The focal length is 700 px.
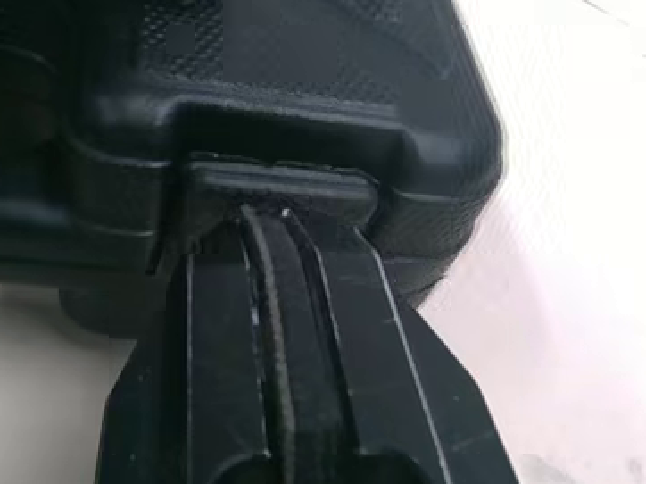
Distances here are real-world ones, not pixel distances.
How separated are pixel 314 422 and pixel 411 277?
0.058 metres

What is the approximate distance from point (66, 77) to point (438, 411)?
63 mm

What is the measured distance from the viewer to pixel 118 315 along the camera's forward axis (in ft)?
0.367

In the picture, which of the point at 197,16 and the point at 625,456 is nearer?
the point at 197,16

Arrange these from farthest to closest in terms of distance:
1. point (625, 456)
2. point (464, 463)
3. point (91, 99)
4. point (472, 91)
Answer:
point (625, 456), point (472, 91), point (91, 99), point (464, 463)

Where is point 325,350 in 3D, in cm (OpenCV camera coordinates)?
(0.0, 1.0, 6.5)

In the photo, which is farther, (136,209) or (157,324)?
(136,209)

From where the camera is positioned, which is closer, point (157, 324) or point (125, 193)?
point (157, 324)

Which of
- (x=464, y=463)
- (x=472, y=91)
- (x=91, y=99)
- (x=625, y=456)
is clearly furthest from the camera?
(x=625, y=456)

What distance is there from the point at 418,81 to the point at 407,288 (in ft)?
0.109

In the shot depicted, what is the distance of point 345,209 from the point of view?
0.328 feet

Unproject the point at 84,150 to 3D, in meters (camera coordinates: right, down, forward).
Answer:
(-0.031, -0.012, 0.087)

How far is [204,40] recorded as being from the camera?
9.3cm

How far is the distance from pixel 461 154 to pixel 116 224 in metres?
0.049

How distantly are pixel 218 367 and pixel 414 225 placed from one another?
5.0cm

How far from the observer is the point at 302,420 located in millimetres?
60

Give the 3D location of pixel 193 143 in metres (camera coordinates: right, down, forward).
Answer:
(-0.017, -0.013, 0.091)

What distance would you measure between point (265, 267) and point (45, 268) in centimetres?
4.5

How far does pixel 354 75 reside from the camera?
10.0cm

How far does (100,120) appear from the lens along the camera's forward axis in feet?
0.280

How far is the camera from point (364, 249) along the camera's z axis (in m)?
0.077

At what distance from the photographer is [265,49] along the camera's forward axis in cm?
9.6

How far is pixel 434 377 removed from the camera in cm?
6.6
